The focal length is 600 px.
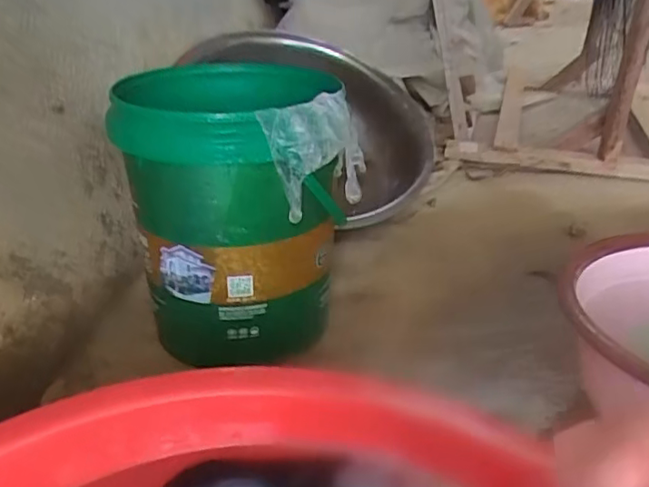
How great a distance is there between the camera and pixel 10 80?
698mm

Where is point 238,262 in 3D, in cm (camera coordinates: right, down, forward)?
(-10.4, 2.2, 72.3)

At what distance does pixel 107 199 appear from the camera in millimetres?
915

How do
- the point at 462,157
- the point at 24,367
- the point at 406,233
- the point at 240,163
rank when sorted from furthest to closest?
1. the point at 462,157
2. the point at 406,233
3. the point at 24,367
4. the point at 240,163

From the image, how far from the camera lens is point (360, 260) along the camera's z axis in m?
1.11

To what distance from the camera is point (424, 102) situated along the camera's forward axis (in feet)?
5.86

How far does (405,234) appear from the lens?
4.062 ft

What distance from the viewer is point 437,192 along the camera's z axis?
4.679 feet

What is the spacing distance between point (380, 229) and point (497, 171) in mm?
533

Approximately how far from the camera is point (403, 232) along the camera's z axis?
1.24 meters

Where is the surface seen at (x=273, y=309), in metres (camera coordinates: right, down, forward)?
(-0.067, 0.086, 0.786)

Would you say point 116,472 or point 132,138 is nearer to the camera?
point 116,472

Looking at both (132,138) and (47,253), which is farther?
(47,253)

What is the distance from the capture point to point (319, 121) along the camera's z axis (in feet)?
2.15

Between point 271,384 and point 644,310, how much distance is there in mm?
599

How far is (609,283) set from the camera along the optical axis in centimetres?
85.3

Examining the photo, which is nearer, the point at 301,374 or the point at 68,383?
the point at 301,374

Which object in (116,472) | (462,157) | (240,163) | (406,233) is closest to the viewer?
(116,472)

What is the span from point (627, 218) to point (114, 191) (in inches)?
43.83

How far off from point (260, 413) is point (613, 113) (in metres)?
1.37

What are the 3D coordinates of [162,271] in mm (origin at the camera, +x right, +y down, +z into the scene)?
(-205, 35, 759)

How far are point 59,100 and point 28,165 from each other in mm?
99

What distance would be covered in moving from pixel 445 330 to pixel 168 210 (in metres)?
0.46
